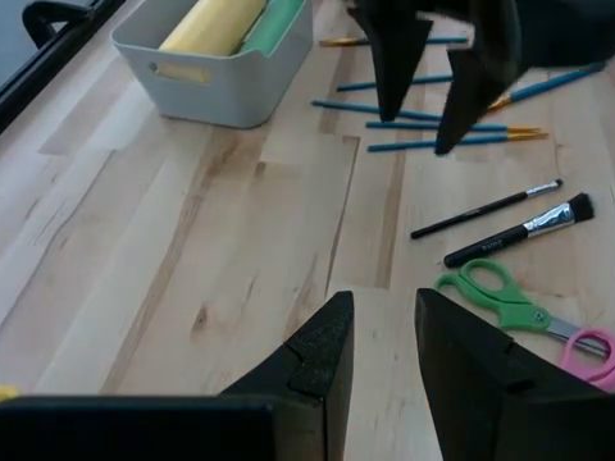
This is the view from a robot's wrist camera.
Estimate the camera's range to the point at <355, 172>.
36.4 centimetres
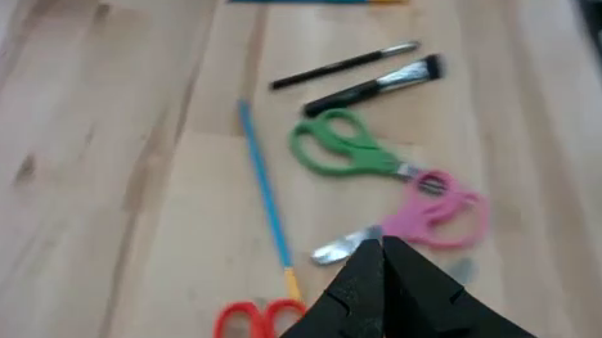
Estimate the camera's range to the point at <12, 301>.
23.1 centimetres
